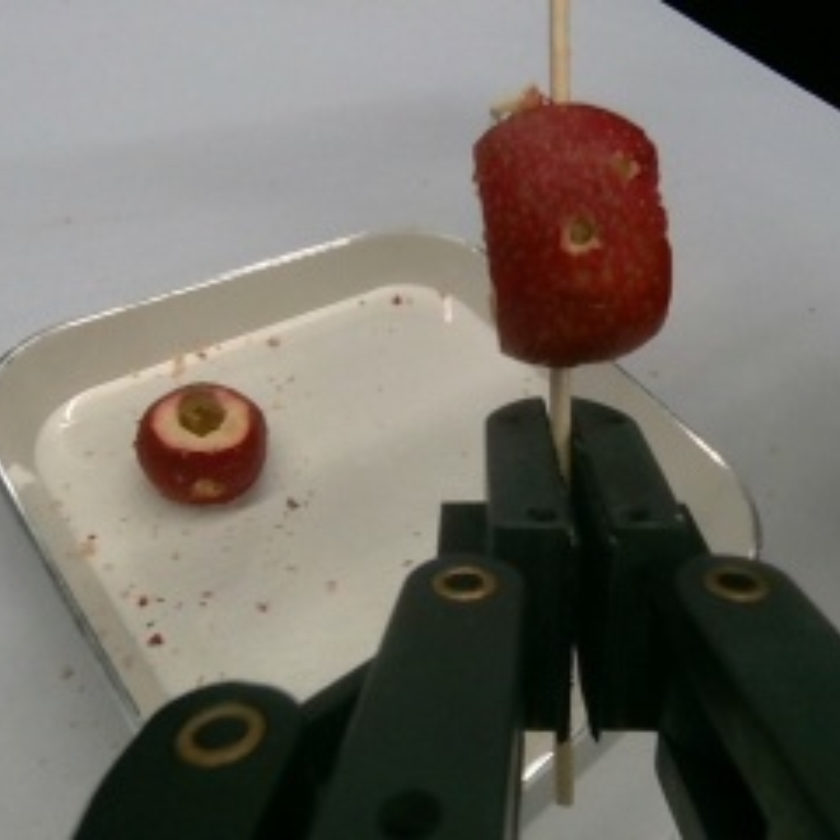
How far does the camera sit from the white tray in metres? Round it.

about 0.17 m

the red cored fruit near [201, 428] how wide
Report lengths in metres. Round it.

about 0.03 m

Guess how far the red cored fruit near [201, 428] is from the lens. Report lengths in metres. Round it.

about 0.18 m

